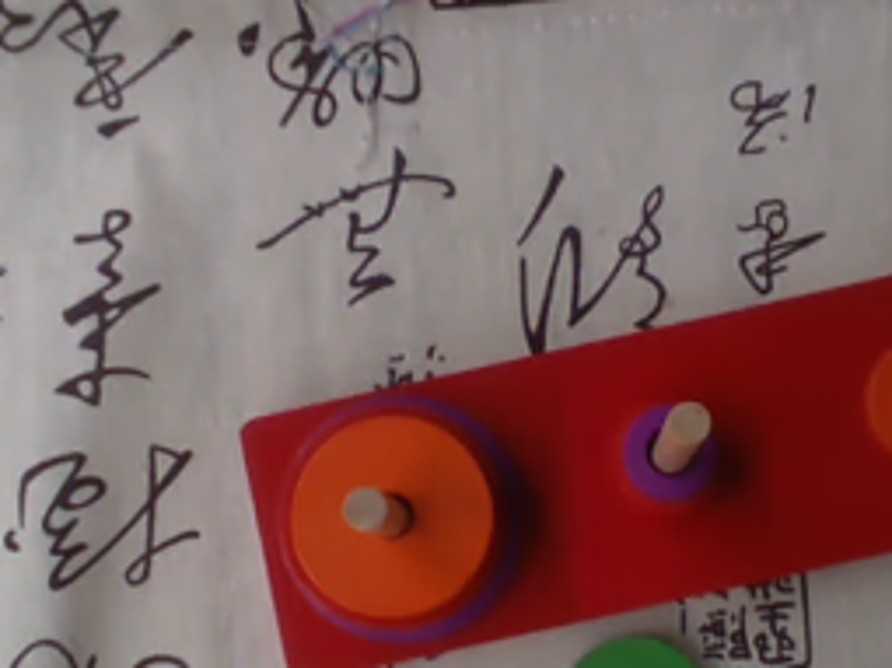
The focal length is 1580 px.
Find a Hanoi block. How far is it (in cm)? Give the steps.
Position in the image: (508, 533)
Edges: (641, 335), (698, 591)
Apparent size = √((698 − 641)² + (591 − 335)²) = 262 px
Physical size ≈ 5.7 cm
Depth = focal length × physical size ÷ apparent size = 1580 × 5.7 ÷ 262 = 34.4 cm
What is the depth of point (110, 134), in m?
0.362
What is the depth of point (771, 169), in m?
0.360
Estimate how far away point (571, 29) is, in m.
0.358
